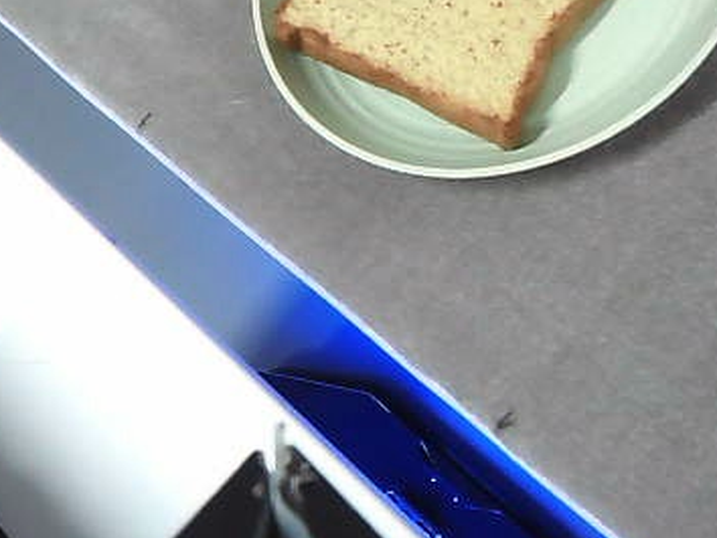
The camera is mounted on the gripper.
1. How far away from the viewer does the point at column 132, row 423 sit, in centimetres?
Looks like 38.7 centimetres.
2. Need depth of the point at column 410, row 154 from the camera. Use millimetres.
Roughly 373 millimetres.
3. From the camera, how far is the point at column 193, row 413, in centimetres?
I'd estimate 38.1 centimetres.
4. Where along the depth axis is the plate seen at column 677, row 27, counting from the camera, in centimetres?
Close to 36.3 centimetres.
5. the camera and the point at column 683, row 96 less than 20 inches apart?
Yes.
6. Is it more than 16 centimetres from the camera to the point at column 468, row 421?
Yes.
